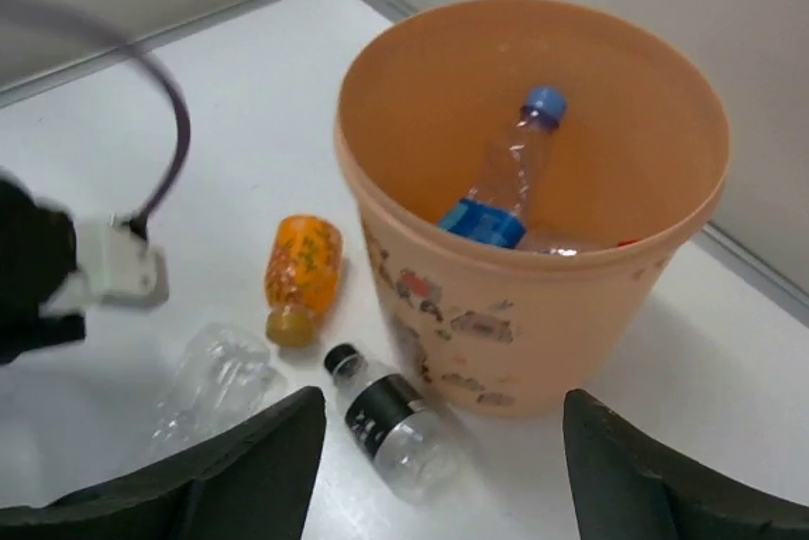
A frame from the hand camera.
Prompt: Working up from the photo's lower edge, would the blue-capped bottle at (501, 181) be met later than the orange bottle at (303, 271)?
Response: Yes

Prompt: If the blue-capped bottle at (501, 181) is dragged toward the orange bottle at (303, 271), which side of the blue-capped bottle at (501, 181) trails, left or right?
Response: Right

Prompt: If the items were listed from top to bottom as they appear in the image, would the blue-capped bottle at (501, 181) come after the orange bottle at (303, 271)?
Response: No

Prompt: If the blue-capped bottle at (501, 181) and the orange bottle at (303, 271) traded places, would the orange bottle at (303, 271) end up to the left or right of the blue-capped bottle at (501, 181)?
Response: Right

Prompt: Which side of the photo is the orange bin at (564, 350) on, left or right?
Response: Right

